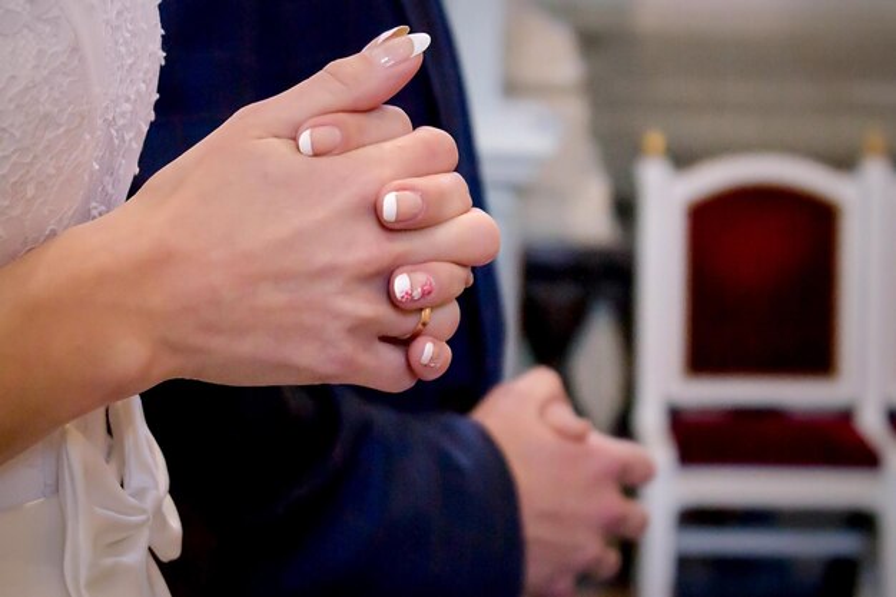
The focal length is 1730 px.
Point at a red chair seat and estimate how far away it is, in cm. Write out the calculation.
Location: (770, 438)
Opposite edges: (673, 433), (870, 447)
Size in pixels = √((870 − 673)² + (447 − 433)²) = 197 px
Actual size ≈ 42.0 cm
Distance = focal length × actual size / size in pixels = 1730 × 42.0 / 197 = 368.8 cm
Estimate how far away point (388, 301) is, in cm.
95.7
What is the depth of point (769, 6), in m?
4.67
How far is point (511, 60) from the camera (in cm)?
460.5
